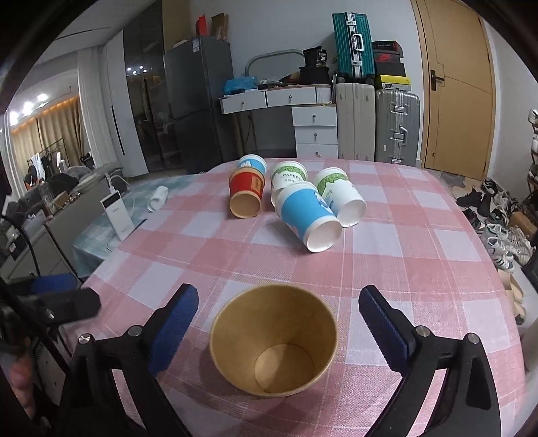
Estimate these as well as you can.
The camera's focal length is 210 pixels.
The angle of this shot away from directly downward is 58 deg.
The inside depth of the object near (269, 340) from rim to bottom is 8.1 cm.
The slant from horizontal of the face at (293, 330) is 88 deg.
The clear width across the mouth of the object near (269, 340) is 6.7 cm.
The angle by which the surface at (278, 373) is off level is 2 deg.
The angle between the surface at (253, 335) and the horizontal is 87 deg.
